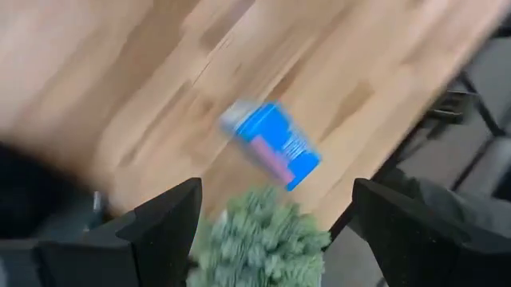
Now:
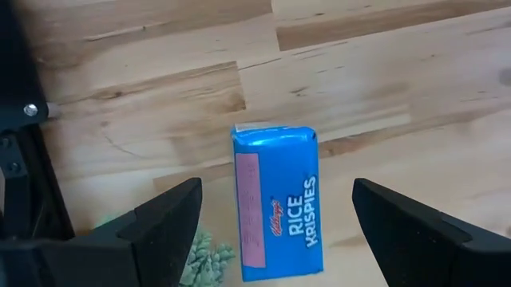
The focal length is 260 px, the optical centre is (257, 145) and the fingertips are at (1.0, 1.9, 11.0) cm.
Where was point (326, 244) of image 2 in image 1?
[315, 144]
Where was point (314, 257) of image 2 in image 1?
[312, 158]
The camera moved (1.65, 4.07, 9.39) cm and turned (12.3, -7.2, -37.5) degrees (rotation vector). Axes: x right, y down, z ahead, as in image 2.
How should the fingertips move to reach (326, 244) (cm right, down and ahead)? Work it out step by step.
Match in image 1: (315, 144)
Lens distortion: small
With the camera's turn undone = (315, 144) rotated by (-12.3, 7.2, 37.5) degrees = (320, 247)
Shift in x = 320 - 326 = -6 px, too small to triangulate
Depth: about 26.6 cm
Right of the camera: about 7.2 cm
Down from the camera: about 10.2 cm
Offset = (right, down, depth) - fingertips = (7.2, 10.2, 26.6) - (1.0, 1.9, 11.0) = (6.2, 8.3, 15.6) cm
If I closed now, would that point be between the fingertips? no
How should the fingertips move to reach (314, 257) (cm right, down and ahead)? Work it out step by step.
Match in image 1: (312, 158)
Lens distortion: small
With the camera's turn undone = (312, 158) rotated by (-12.3, 7.2, 37.5) degrees = (309, 258)
Shift in x = 309 - 314 = -5 px, too small to triangulate
Depth: about 12.8 cm
Right of the camera = (x - centre x) * depth / focal length = (314 - 257) * 12.8 / 260 = 2.8 cm
Down from the camera = (y - centre y) * depth / focal length = (257 - 145) * 12.8 / 260 = 5.5 cm
Offset = (right, down, depth) - fingertips = (2.8, 5.5, 12.8) - (1.0, 1.9, 11.0) = (1.8, 3.6, 1.8) cm
If I closed now, would that point be between the fingertips? no
